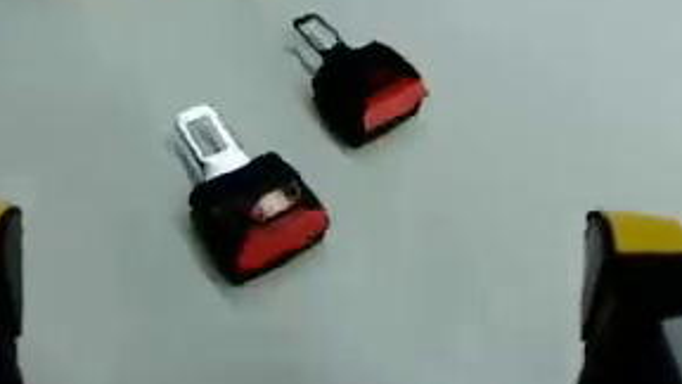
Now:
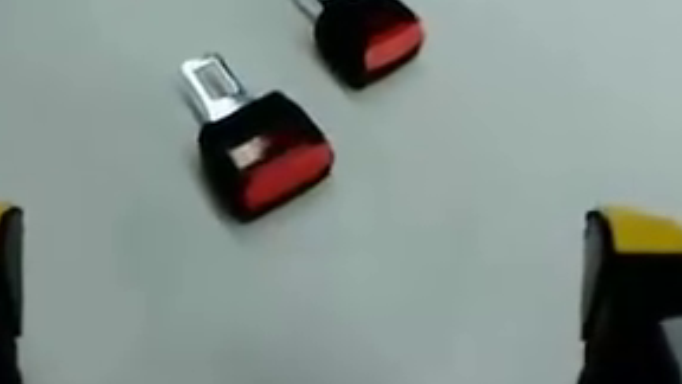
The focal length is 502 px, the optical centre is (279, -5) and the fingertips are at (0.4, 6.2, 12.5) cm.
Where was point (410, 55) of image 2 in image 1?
[410, 113]
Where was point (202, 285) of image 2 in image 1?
[194, 348]
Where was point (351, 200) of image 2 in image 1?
[348, 262]
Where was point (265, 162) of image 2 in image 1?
[259, 225]
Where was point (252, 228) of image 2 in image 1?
[245, 291]
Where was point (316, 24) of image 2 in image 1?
[314, 78]
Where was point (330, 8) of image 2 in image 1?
[329, 60]
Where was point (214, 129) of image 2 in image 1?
[206, 189]
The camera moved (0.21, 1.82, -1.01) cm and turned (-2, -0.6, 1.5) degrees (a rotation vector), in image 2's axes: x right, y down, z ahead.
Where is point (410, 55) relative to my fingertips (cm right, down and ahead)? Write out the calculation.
Match in image 1: (410, 113)
Lens distortion: too large to triangulate
Depth ≈ 27.5 cm
Right of the camera ≈ 7.4 cm
Down from the camera ≈ 3.4 cm
Offset = (right, down, depth) - fingertips = (7.4, 3.4, 27.5) - (0.4, 6.2, 12.5) = (7.0, -2.8, 15.0) cm
Would the fingertips close on that exact spot? no
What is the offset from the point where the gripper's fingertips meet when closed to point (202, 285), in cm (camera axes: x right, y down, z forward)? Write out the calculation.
Match in image 1: (194, 348)
Lens distortion: too large to triangulate
Depth ≈ 18.7 cm
Right of the camera ≈ -3.3 cm
Down from the camera ≈ 12.4 cm
Offset = (right, down, depth) - fingertips = (-3.3, 12.4, 18.7) - (0.4, 6.2, 12.5) = (-3.7, 6.2, 6.2) cm
Would the fingertips close on that exact spot? no
